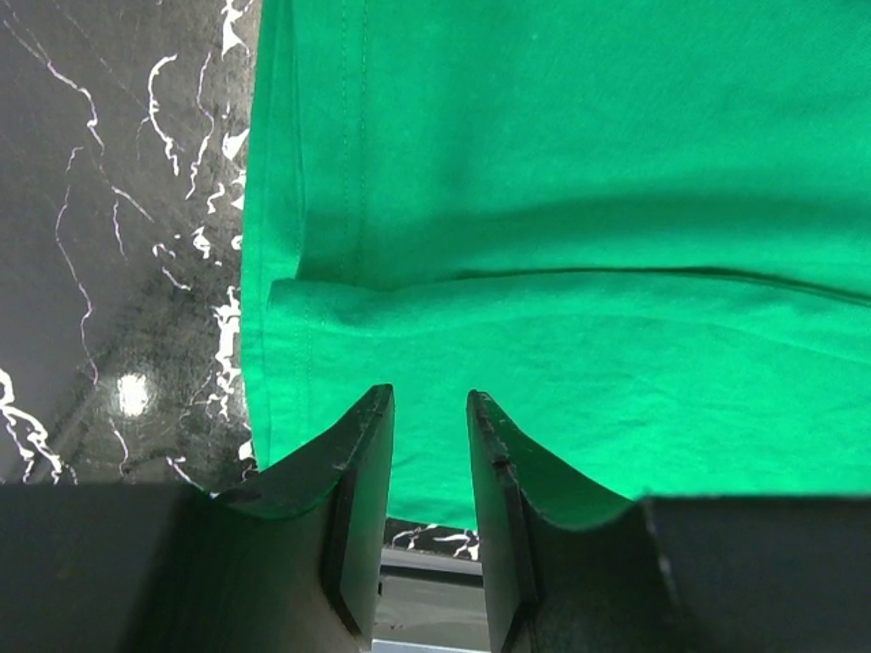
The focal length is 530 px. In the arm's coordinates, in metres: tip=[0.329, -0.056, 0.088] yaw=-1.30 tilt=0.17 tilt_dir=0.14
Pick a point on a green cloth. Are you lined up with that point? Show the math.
Green cloth: at (588, 211)
Going straight down, the gripper lands at: (429, 315)
Error right in the picture ≈ 0.056 m
Error up in the picture ≈ 0.025 m
Picture right, in the arm's axes = (cos(yaw), sin(yaw)) = (cos(-1.30), sin(-1.30)) = (0.267, -0.964)
Picture up, in the arm's axes = (-sin(yaw), cos(yaw)) = (0.964, 0.267)
Move = error right * picture right + error up * picture up = 0.056 * (0.267, -0.964) + 0.025 * (0.964, 0.267) = (0.039, -0.047) m
New position = tip + move = (0.329, -0.056) + (0.039, -0.047) = (0.368, -0.103) m
Distance to move = sqrt(0.039^2 + (-0.047)^2) = 0.061 m
Lined up (within 0.02 m)? 0.061 >= 0.02, so no
